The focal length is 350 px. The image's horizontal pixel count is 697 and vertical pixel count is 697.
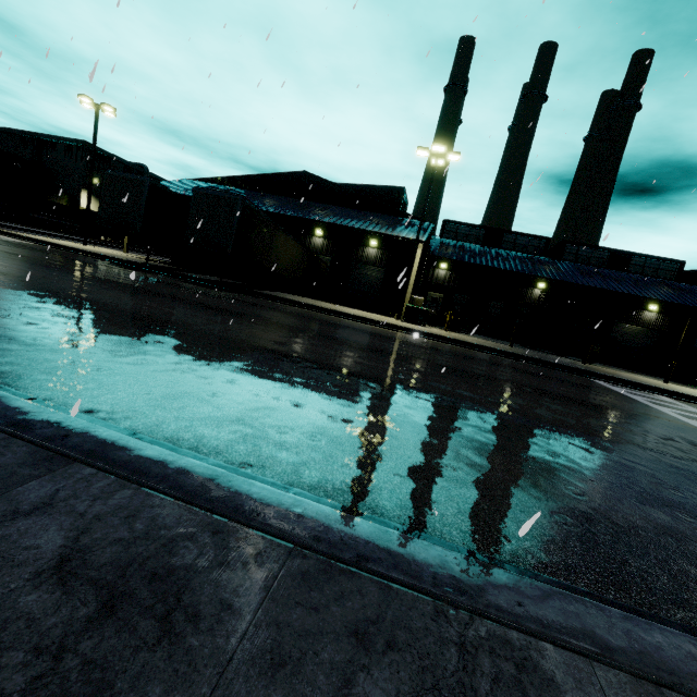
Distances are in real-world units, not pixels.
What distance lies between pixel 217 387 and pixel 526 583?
3.51 metres

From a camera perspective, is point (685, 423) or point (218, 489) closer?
point (218, 489)

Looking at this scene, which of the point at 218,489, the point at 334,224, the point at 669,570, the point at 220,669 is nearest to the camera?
the point at 220,669

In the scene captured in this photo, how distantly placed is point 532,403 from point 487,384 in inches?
44.3

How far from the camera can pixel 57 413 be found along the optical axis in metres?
2.22

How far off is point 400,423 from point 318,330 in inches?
274

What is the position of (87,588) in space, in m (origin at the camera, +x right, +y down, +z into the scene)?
(-0.90, 0.83, 1.20)

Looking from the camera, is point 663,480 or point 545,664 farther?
point 663,480

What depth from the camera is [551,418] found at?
20.6ft

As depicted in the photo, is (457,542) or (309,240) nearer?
(457,542)

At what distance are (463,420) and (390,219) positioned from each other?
2615cm

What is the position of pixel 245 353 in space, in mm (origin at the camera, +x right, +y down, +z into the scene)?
(-1779, 85, 6023)

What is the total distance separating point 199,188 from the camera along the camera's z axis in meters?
16.8

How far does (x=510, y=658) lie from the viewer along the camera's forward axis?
1295 millimetres

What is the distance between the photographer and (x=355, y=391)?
17.1ft

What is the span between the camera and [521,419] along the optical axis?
18.8 ft

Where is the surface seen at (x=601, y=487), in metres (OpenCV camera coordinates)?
(2.71, 1.49, 3.73)

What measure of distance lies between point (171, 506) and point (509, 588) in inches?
64.0

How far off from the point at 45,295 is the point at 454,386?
28.0 ft

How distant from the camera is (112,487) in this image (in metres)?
1.71

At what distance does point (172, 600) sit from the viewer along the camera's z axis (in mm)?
1227

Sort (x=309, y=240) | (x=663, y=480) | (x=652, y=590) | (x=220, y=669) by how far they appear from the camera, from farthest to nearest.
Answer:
(x=309, y=240), (x=663, y=480), (x=652, y=590), (x=220, y=669)

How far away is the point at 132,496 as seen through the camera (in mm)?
1686
